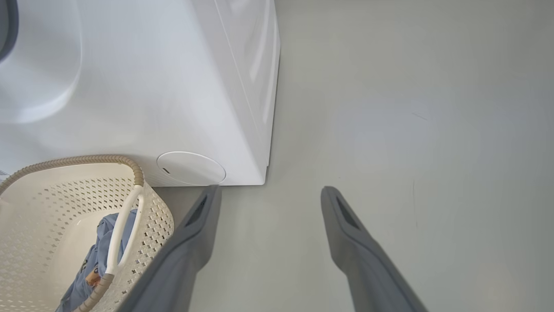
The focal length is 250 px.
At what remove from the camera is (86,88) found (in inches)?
9.74

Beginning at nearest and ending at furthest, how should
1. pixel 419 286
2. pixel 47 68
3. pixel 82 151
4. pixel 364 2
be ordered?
pixel 47 68 < pixel 419 286 < pixel 82 151 < pixel 364 2

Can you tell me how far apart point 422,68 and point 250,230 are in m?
0.465

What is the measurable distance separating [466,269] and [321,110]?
1.082 feet

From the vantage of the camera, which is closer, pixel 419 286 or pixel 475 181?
pixel 419 286

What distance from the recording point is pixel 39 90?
27.6cm

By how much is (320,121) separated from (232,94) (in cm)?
25.9

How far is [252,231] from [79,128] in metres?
0.281

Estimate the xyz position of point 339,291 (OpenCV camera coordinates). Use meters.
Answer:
(0.081, 0.175, 0.330)

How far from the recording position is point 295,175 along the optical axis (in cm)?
43.4

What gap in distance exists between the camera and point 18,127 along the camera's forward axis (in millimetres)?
314

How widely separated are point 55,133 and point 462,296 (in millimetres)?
561

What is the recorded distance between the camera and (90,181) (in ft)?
1.307

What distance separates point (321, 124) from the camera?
484 millimetres

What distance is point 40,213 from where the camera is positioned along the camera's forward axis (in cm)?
41.4

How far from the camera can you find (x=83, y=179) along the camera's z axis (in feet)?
1.300

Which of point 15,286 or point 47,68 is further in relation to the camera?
point 15,286

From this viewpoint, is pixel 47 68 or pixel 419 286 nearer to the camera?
pixel 47 68

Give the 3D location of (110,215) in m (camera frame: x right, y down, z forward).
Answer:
(-0.270, 0.097, 0.391)

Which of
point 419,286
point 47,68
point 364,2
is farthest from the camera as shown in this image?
point 364,2

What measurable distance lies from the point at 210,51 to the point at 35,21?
0.546 ft

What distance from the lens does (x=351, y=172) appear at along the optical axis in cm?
42.0

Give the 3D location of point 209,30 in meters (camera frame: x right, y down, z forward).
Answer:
(-0.058, -0.109, 0.212)
